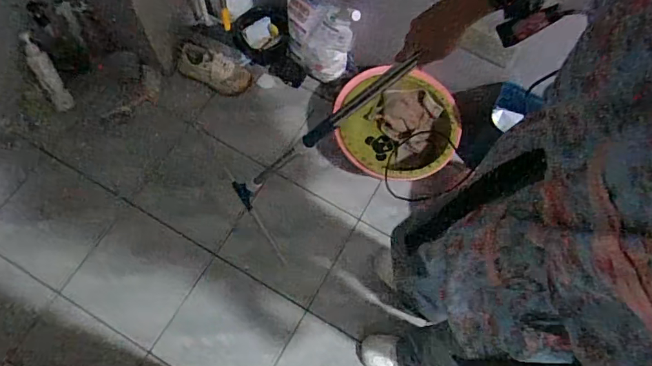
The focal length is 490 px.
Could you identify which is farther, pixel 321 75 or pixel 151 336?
pixel 321 75

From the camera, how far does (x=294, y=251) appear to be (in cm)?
136.0

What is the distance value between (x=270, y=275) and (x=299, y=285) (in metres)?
0.083

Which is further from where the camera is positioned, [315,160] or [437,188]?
[315,160]

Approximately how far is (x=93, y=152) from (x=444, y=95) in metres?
1.008

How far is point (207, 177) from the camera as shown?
140.4 centimetres

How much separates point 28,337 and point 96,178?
1.474 feet

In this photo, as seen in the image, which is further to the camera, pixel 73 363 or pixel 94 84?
pixel 94 84

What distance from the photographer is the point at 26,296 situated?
127.7 cm

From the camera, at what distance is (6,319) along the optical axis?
1240 mm

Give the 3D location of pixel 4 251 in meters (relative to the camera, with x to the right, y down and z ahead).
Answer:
(-0.861, 0.184, 1.303)

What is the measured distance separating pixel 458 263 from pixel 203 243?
0.965 metres

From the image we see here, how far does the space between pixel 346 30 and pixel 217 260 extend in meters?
0.727

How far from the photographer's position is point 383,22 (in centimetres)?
131.3

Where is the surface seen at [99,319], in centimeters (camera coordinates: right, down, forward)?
(-59.3, 35.8, 127.4)

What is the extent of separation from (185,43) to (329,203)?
25.42 inches

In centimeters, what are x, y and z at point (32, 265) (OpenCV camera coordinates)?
(-79.0, 22.2, 130.9)

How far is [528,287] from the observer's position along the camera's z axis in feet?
1.456

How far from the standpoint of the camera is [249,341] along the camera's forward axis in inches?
49.77

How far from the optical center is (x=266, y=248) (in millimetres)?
1363

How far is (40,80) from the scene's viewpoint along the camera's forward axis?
1.407 m
